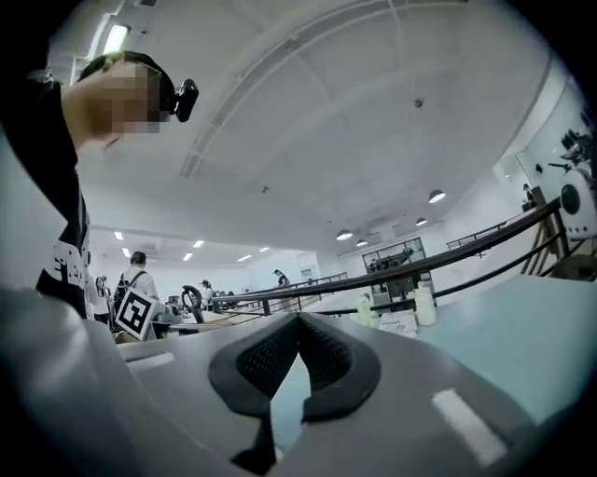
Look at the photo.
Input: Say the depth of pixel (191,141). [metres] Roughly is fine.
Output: Its depth is about 1.71 m.
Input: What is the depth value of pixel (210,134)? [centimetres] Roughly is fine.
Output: Around 174 cm.
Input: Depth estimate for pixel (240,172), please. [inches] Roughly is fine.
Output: The camera is 115 in from pixel (240,172).
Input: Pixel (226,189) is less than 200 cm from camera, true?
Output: No.
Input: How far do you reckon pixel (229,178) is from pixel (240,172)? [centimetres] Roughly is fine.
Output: Approximately 33 cm.
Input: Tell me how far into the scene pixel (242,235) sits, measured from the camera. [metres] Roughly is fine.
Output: Roughly 3.40 m from the viewpoint.
